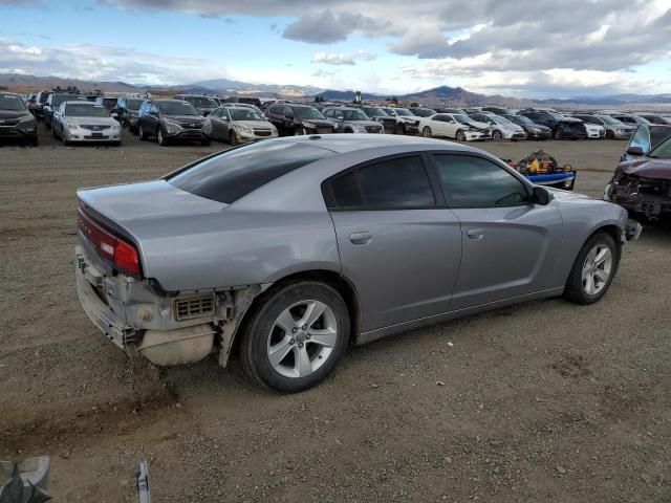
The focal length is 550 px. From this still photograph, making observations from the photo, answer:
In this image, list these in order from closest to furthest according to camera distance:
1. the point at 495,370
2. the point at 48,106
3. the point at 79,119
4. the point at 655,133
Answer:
the point at 495,370 → the point at 655,133 → the point at 79,119 → the point at 48,106

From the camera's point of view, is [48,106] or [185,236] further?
[48,106]

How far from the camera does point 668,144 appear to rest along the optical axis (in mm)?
8406

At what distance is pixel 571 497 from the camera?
8.85 feet

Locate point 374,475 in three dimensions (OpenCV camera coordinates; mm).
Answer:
(199, 1135, 2805)

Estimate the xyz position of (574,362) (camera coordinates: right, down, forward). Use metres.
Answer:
(1.76, 0.82, 4.08)

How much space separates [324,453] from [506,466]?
3.15 ft

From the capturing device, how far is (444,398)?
139 inches

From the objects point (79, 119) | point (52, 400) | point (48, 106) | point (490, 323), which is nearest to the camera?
point (52, 400)

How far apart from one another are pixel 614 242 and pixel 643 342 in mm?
1178

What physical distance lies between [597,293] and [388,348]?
90.5 inches

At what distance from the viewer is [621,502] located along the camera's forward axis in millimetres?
2674

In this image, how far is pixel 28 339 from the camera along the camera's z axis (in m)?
4.06

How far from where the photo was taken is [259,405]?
3377 millimetres

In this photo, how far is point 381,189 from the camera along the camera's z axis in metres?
3.74

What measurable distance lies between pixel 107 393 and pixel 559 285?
12.2 ft

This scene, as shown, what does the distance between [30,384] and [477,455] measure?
273cm

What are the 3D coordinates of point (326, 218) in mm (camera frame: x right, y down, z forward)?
(-55, -204, 3412)

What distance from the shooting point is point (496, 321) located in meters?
4.75

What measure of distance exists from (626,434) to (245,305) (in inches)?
91.4

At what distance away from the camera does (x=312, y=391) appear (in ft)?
11.6

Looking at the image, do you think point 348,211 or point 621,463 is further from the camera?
point 348,211
